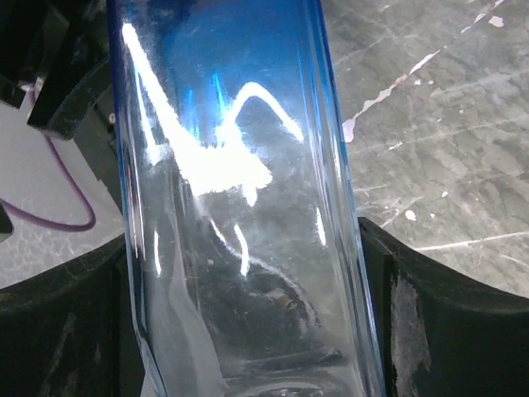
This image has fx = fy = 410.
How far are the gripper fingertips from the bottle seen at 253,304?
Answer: 52 millimeters
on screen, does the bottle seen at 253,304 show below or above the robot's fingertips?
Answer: below
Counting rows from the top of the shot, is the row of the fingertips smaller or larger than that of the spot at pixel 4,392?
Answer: smaller
